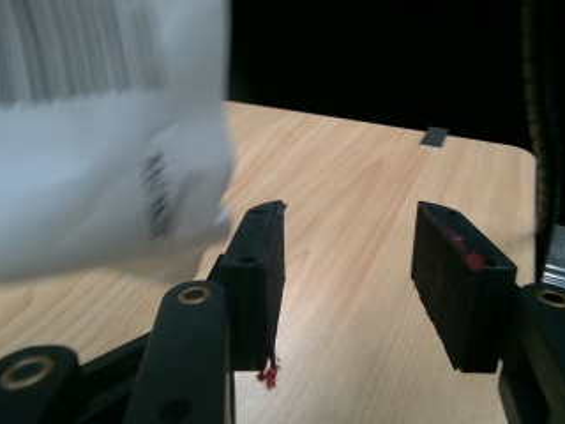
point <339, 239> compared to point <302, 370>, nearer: point <302, 370>
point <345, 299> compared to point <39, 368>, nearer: point <39, 368>
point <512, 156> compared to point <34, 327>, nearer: point <34, 327>
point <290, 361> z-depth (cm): 18.3
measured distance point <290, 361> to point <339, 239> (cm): 9.7
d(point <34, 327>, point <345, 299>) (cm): 16.6
